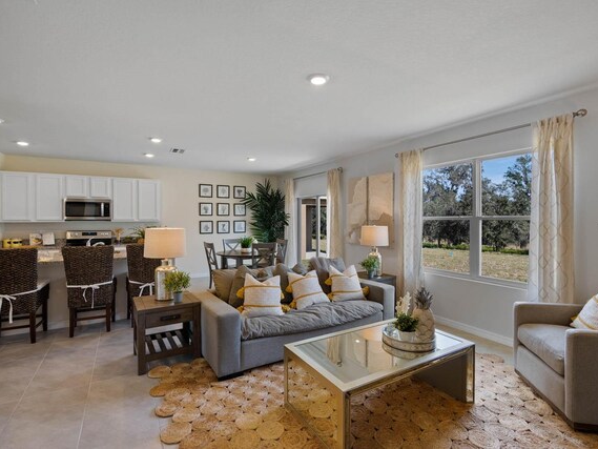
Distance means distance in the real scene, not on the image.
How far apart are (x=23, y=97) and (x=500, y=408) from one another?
15.5 ft

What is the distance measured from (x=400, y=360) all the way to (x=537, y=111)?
2840 millimetres

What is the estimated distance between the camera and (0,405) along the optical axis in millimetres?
2329

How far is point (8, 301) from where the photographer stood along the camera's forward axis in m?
3.31

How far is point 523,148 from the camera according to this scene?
331 cm

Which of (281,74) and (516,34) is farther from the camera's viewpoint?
(281,74)

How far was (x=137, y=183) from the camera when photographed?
253 inches

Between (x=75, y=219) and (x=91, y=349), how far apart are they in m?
3.47

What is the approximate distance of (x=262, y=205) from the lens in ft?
25.5

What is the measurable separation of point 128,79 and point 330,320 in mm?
2744

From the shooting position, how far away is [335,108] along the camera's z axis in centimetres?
331

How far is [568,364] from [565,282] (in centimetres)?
118

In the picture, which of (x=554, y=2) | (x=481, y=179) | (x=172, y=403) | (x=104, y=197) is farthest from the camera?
(x=104, y=197)

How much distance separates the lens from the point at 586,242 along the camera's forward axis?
284 cm

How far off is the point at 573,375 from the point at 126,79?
382cm

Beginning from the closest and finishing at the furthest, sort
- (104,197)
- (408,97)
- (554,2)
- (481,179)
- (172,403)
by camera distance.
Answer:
(554,2), (172,403), (408,97), (481,179), (104,197)

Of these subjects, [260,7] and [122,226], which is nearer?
[260,7]

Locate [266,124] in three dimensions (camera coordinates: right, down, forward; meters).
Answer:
(-0.39, -1.21, 3.87)

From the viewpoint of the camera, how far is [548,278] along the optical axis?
3005 mm

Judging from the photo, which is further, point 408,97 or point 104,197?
point 104,197

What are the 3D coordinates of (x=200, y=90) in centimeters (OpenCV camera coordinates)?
(-88, -119, 286)

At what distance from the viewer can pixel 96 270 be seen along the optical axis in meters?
3.70

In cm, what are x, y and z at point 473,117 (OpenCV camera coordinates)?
(196, -121, 358)
